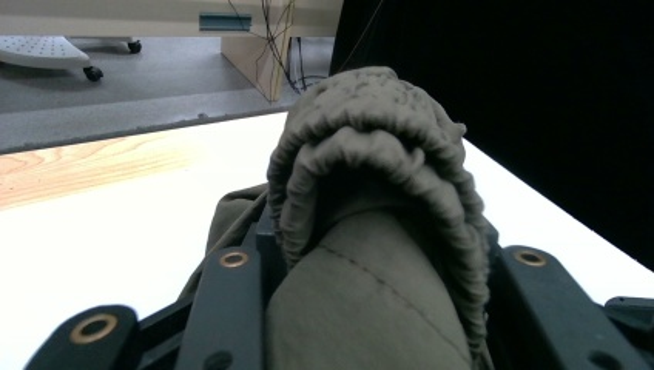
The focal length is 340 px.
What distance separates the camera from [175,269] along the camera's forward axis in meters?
0.24

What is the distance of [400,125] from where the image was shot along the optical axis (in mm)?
66

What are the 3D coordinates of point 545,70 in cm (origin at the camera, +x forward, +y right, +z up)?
(96.0, 62.9, 33.3)

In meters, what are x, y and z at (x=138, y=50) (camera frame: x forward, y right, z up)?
(1.720, -0.981, 0.700)

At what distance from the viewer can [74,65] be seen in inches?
54.12

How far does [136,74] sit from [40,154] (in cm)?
147.6

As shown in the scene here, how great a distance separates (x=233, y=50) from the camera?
5.981ft

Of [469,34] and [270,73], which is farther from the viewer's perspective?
[270,73]

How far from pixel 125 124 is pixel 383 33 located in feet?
3.47

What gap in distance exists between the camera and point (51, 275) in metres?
0.22

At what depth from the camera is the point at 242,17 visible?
1.34 metres

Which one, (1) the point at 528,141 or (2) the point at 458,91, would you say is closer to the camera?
(1) the point at 528,141

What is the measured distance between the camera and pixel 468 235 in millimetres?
68

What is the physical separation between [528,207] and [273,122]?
34.9 centimetres

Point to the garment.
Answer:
[378,215]

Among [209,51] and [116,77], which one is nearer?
[116,77]

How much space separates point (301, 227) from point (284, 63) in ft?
5.32

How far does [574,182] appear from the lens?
0.92 m
